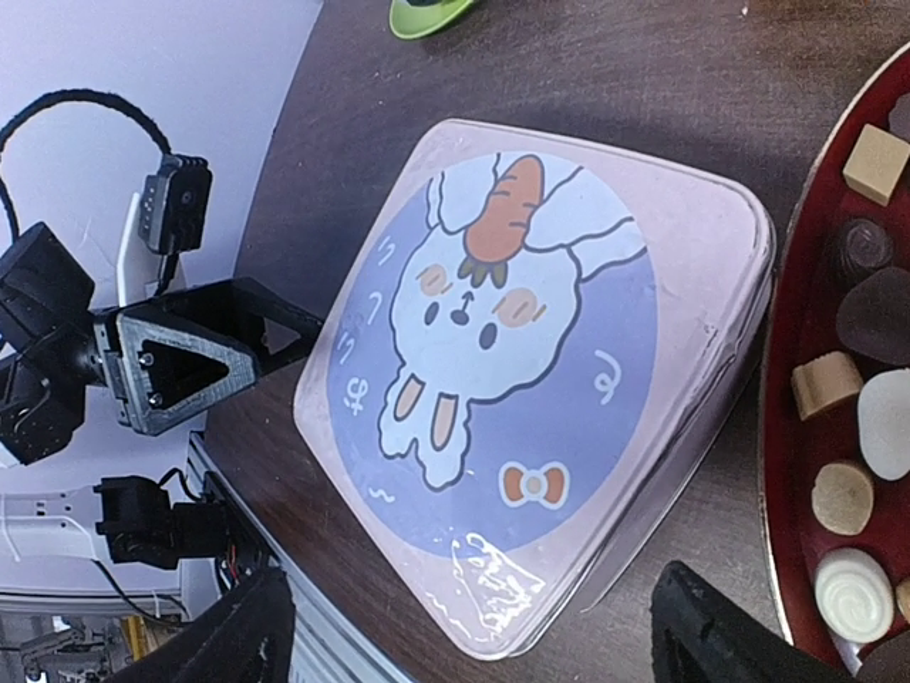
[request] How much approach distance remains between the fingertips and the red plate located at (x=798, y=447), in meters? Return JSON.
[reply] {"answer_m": 0.051}
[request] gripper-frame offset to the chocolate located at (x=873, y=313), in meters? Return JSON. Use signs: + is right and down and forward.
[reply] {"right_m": 0.134, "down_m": -0.047, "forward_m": 0.050}
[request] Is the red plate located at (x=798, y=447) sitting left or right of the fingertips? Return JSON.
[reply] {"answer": "right"}
